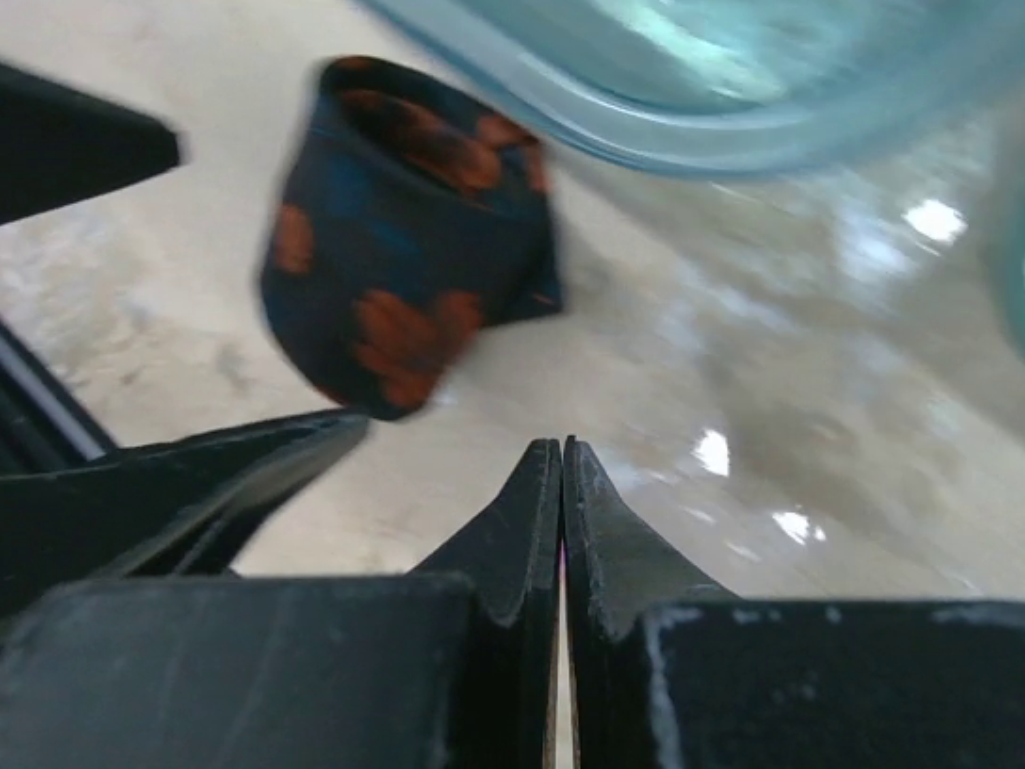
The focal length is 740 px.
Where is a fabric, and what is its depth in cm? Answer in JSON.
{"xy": [413, 223], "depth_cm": 18.7}
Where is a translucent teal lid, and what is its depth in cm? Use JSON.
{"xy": [681, 38], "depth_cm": 21.8}
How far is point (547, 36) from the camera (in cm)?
23.4
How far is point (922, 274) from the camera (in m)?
0.20
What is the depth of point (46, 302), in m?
0.34
